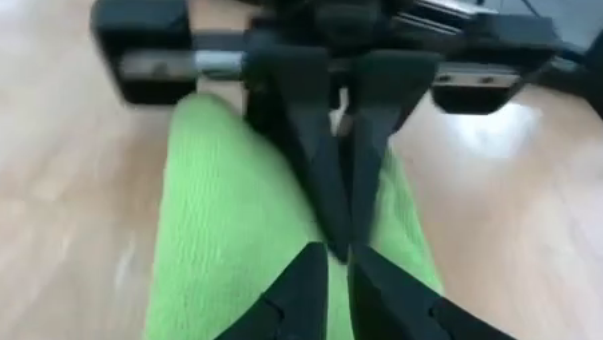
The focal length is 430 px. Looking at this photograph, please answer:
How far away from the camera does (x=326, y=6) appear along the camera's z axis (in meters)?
0.17

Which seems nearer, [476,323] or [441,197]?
[476,323]

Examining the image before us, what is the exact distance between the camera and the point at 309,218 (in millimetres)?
169

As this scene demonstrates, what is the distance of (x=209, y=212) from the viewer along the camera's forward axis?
15.5 centimetres

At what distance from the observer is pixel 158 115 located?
217mm

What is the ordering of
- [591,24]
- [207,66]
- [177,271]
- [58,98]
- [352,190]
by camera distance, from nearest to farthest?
[177,271] < [352,190] < [207,66] < [58,98] < [591,24]

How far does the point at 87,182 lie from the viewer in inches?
6.87

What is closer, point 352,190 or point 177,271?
point 177,271

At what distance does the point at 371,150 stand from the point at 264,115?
0.166 ft

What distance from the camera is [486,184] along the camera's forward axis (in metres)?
0.24

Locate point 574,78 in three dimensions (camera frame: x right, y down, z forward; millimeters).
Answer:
(231, -77, 369)

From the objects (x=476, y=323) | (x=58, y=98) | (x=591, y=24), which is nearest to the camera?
(x=476, y=323)

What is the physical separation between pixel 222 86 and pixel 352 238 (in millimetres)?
131

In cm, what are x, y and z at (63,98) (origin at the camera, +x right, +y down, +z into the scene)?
(-11.7, -3.5, 21.1)

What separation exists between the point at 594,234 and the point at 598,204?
0.03 metres

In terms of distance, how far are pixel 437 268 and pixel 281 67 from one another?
0.347ft

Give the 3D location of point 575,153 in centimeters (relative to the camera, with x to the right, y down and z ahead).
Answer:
(18.6, -1.1, 29.3)

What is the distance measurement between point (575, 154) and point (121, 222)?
0.936 feet

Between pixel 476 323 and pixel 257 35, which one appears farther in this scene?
pixel 257 35

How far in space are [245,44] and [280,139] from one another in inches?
1.63

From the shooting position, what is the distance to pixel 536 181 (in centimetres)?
25.4

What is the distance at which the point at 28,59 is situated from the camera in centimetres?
22.8

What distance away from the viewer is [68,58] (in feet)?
0.78
